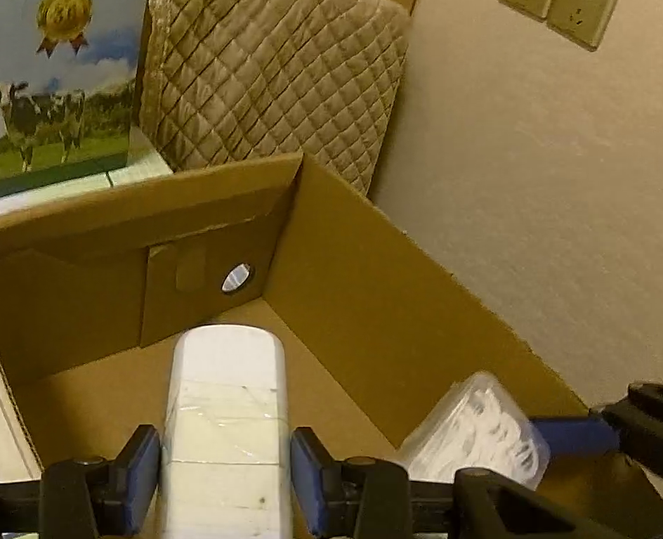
Operator: From this vantage point, how far off is the surface at (385, 308) in centimetres?
Robot: 30.5 centimetres.
Operator: Okay, the surface at (258, 296) versus the surface at (561, 263): which one's closer to the camera?
Robot: The surface at (258, 296).
Operator: So how far away from us is the surface at (90, 72) in this picture in centimetres?
Robot: 37.2 centimetres.
Operator: how far between the surface at (603, 312) and the surface at (90, 72)
Use centimetres.
Robot: 66.9 centimetres.
Operator: What's the range from the camera to the surface at (134, 421) in centimetres?
Robot: 28.0 centimetres.
